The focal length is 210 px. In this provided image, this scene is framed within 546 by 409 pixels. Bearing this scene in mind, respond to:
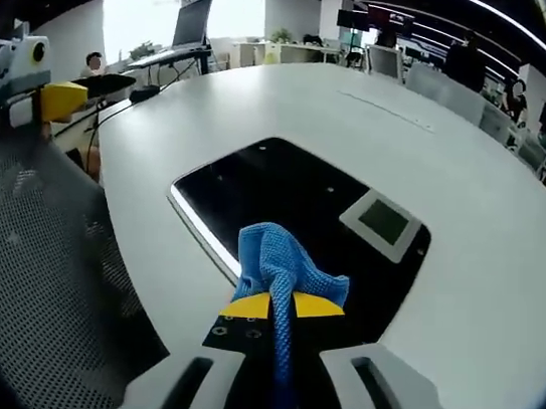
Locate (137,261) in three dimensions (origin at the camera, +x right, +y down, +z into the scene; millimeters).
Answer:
(-110, 47, 143)

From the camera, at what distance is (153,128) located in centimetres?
31.7

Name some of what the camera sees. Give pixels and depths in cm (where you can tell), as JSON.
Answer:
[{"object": "dark rectangular mirror", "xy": [299, 206]}, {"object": "ceiling vent", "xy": [385, 222], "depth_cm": 17.2}, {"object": "blue cleaning cloth", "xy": [280, 266], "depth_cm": 11.9}, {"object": "mesh office chair", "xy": [27, 276]}]

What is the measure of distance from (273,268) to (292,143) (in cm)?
19.0

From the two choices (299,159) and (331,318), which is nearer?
(331,318)

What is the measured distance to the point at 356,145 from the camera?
281 mm

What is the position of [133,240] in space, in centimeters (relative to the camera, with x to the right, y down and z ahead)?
(-12.3, 3.3, 15.7)

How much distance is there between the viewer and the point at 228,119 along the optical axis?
0.330 meters

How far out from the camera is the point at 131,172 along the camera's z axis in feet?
0.743

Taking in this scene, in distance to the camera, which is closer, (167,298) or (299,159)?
(167,298)

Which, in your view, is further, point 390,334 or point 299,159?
point 299,159

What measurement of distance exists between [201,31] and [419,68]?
101.6cm

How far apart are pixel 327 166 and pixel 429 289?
0.544 ft

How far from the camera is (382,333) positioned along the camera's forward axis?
10.5cm

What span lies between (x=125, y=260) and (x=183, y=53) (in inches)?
30.50

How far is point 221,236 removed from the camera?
16.1cm

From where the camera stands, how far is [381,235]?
16.2cm

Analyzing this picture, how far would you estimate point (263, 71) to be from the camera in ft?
2.201
